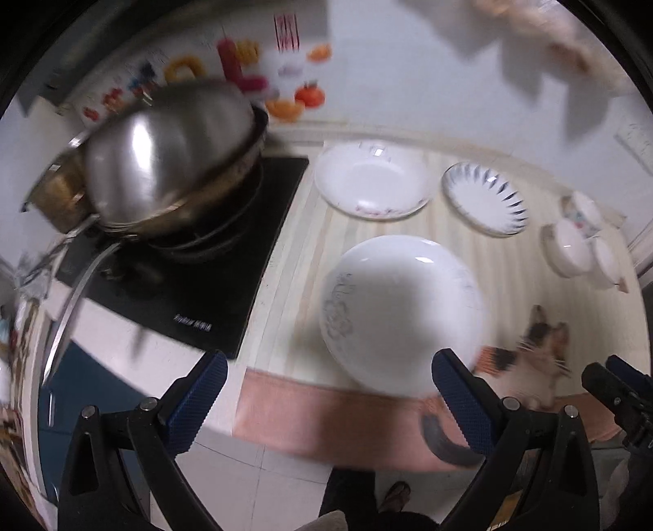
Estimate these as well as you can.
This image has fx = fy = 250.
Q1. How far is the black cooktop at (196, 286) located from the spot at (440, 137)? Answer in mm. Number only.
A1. 537

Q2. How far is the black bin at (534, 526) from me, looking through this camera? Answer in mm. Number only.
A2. can't see any black bin

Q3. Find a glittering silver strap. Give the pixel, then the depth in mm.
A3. not visible

